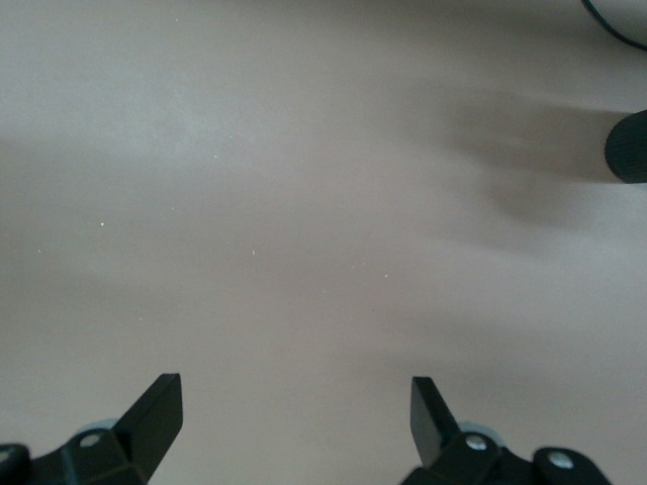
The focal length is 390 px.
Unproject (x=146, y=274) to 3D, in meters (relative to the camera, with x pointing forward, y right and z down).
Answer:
(0.567, -0.262, 0.044)

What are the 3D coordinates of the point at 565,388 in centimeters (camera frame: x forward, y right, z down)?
(57.4, 35.5, 21.4)

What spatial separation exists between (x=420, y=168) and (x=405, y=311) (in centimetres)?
20.6

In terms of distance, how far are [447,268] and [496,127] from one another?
20.7 centimetres

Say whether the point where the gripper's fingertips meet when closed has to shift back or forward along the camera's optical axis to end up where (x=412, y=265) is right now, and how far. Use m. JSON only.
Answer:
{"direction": "forward", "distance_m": 0.396}

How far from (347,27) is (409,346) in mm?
456

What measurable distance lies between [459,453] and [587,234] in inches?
22.31

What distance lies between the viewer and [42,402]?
23.22 inches

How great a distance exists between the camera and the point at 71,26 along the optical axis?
21.06 inches

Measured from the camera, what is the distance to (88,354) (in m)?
0.581

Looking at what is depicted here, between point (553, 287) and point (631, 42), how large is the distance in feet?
1.137

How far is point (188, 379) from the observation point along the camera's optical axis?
58.2 cm

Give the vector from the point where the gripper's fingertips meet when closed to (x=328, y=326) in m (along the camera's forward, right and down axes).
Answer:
(0.407, 0.014, 0.061)

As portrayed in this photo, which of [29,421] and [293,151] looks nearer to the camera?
[293,151]

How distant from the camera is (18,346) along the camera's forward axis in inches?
22.89

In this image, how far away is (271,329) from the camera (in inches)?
22.54

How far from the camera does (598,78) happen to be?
53.0 cm

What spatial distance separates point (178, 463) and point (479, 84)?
2.334 feet

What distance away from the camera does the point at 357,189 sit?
550mm

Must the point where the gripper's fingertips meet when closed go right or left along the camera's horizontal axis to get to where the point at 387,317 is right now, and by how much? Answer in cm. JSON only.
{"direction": "right", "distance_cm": 10.0}

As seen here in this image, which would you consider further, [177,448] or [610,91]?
[177,448]

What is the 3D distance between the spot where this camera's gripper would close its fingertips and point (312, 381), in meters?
0.440

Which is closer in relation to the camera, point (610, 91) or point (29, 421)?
point (610, 91)

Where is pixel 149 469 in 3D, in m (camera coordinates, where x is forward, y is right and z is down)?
(0.120, -0.055, 0.070)

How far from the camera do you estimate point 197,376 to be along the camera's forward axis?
58.2 cm
